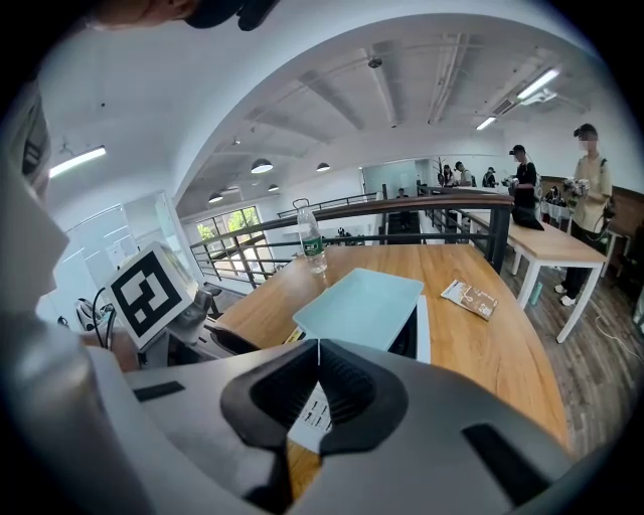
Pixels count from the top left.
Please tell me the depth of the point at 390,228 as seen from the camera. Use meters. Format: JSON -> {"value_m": 5.152}
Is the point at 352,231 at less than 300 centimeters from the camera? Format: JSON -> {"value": false}
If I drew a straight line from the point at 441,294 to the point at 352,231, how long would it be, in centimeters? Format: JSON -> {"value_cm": 495.9}
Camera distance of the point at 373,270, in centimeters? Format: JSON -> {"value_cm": 60.6}
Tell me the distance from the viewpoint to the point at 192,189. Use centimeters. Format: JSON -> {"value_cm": 397.2}
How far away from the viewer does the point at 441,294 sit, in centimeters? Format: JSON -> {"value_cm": 37.5}
